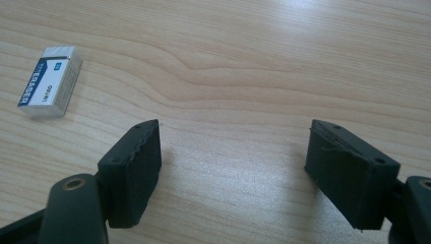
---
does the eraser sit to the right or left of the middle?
left
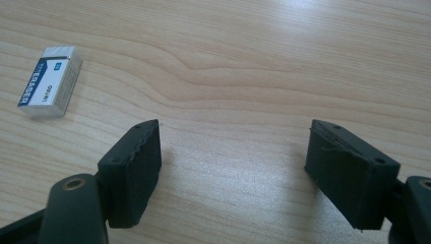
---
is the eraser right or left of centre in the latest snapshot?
left
